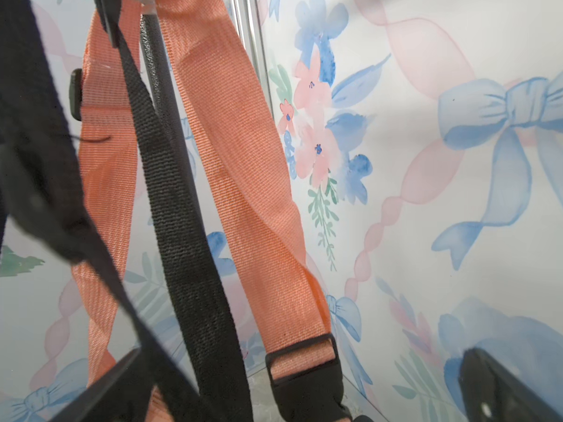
- I need to center on the orange strap at pixel (x=228, y=112). Shift left or right?
= left
- Determine the axial distance between the fingertips and the orange strap at pixel (x=228, y=112). Give it in meters.
= 0.109
- wrist cam says up or down from the tool axis for the orange strap at pixel (x=228, y=112)?
= up
